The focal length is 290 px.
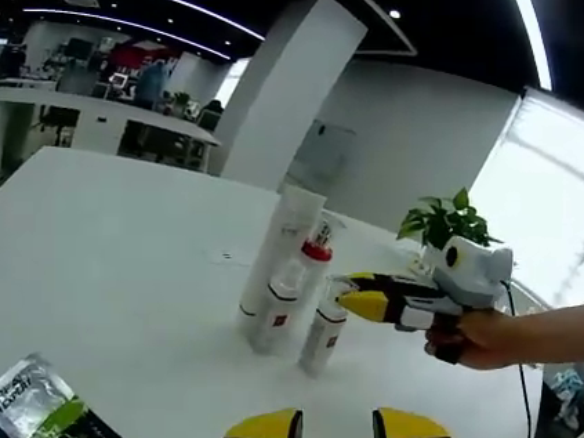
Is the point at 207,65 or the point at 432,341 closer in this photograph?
the point at 432,341

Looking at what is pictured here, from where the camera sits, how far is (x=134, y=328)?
0.839 ft

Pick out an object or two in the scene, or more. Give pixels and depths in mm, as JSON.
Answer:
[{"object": "tall white tube", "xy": [279, 252], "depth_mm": 306}, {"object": "white table", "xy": [86, 272], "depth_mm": 292}, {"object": "red-collared bottle", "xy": [290, 300], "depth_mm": 296}, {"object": "pump bottle", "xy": [323, 335], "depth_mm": 293}]

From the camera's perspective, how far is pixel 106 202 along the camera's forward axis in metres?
0.484

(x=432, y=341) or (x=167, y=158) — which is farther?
(x=167, y=158)

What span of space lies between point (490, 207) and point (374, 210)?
1150mm

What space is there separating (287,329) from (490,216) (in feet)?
7.925

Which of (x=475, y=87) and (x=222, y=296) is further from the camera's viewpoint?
(x=475, y=87)

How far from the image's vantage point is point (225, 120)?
274.7cm

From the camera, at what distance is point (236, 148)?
8.373 feet

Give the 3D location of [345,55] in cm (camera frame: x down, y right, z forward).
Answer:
(-167.9, 46.8, 260.2)

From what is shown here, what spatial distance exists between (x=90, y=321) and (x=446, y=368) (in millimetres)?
565

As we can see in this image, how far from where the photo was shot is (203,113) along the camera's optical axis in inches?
150.20

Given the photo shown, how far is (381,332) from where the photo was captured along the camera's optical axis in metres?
0.471

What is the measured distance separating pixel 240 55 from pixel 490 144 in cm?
504.1

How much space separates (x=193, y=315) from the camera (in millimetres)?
318

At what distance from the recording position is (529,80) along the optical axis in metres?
1.865

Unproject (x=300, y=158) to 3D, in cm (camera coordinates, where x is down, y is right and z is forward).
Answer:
(-75.4, 8.8, 357.1)
